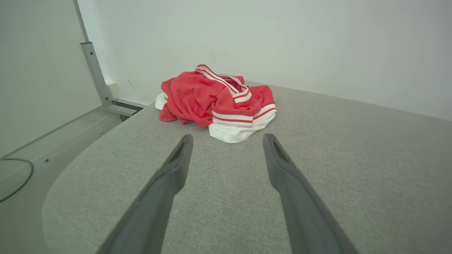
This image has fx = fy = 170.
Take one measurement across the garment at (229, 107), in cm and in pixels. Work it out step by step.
Real size ≈ 21.8 cm
Opposite edges: (161, 84), (269, 121)
Size in pixels = √((269 − 161)² + (121 − 84)²) = 114 px
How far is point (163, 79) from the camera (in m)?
0.80
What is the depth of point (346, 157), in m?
0.25
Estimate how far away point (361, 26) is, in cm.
50.6
